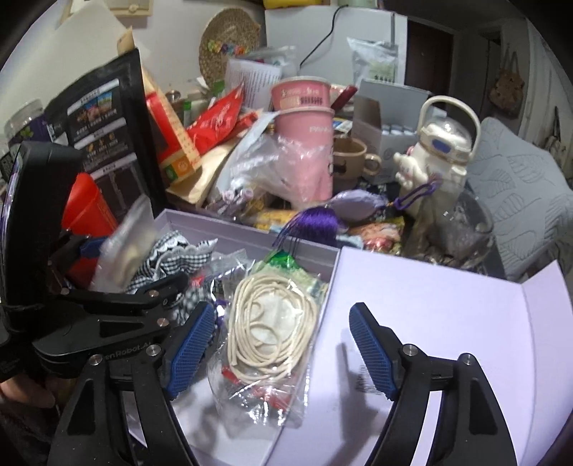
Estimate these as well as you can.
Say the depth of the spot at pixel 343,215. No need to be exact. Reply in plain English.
Looking through the camera, the spot at pixel 343,215 is about 24 cm away.

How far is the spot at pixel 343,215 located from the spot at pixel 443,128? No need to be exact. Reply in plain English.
The actual distance between the spot at pixel 343,215 and the spot at pixel 443,128 is close to 19 cm.

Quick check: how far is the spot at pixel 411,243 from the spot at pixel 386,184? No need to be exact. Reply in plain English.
The spot at pixel 411,243 and the spot at pixel 386,184 are 20 cm apart.

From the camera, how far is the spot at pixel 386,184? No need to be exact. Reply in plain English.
Relative to the camera, the spot at pixel 386,184 sits at a depth of 37 cm.

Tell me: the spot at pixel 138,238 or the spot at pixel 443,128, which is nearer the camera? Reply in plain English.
Of the spot at pixel 443,128 and the spot at pixel 138,238, the one nearer the lens is the spot at pixel 138,238.

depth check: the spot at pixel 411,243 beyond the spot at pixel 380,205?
no

